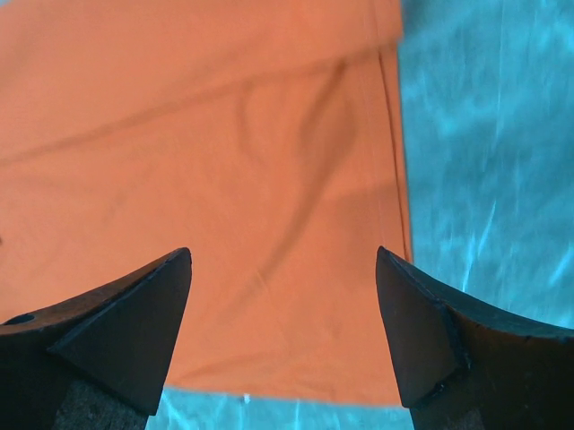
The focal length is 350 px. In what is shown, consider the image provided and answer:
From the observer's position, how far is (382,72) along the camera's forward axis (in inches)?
7.75

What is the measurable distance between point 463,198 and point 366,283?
81 millimetres

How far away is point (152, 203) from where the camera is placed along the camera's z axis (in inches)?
10.68

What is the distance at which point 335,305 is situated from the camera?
0.25 m

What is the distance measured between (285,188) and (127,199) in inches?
5.24

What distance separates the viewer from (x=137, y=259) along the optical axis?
11.49 inches

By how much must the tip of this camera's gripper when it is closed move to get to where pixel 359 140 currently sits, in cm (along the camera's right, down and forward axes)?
(4.4, -6.2, 6.1)

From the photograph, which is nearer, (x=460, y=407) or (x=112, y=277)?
(x=460, y=407)

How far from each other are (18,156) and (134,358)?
0.29m

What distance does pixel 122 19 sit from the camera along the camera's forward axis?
0.24 meters

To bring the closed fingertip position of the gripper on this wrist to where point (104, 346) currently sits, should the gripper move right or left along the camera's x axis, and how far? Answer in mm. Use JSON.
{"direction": "left", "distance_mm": 39}

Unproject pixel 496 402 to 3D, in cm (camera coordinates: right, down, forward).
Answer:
(3.6, 3.4, 6.2)

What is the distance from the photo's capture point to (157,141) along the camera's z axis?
0.833 ft

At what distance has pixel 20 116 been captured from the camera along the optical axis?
0.29m

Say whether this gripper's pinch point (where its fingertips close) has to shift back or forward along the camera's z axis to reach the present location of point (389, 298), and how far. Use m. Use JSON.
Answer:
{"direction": "back", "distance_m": 0.026}

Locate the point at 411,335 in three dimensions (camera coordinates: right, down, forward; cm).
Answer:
(3.4, 3.5, 10.1)

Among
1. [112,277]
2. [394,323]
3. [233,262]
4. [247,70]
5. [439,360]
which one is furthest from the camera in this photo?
[112,277]

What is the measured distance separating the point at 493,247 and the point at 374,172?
82mm

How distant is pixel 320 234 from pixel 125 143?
0.16 metres

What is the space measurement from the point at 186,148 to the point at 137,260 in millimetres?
110

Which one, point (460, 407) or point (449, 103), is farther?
point (449, 103)

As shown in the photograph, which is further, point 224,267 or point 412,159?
point 224,267

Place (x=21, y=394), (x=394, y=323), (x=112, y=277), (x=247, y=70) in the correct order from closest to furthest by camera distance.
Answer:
(x=21, y=394), (x=394, y=323), (x=247, y=70), (x=112, y=277)

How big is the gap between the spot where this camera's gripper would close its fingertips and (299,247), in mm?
95

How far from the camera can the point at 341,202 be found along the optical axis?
0.23m

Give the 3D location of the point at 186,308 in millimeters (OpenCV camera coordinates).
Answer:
(-89, 79, 291)

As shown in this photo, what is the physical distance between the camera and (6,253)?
343mm
